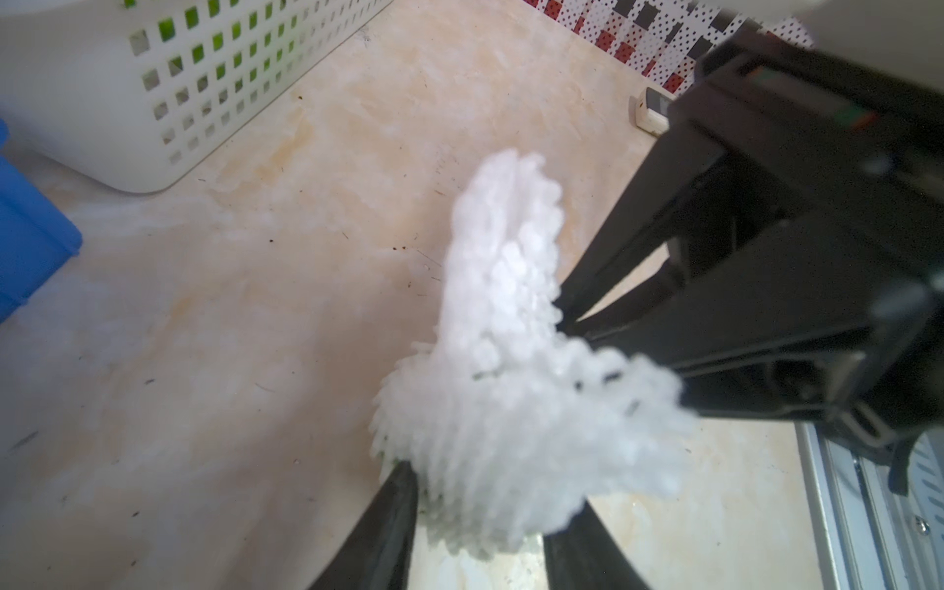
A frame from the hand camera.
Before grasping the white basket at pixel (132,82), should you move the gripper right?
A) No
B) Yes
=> A
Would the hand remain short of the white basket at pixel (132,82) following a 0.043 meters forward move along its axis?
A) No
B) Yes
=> B
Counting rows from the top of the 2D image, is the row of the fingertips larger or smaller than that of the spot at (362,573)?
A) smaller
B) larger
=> A
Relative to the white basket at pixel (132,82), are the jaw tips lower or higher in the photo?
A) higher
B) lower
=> B
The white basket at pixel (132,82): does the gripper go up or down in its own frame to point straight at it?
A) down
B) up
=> B
